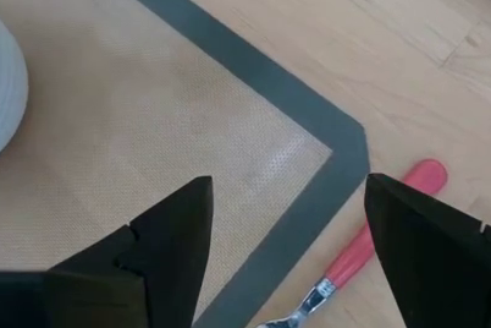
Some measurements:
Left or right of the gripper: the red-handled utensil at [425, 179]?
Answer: Right.
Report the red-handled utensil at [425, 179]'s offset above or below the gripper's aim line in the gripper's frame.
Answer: Down by 6.1 cm.
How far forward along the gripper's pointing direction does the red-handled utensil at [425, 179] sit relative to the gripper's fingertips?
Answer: 11.6 cm.
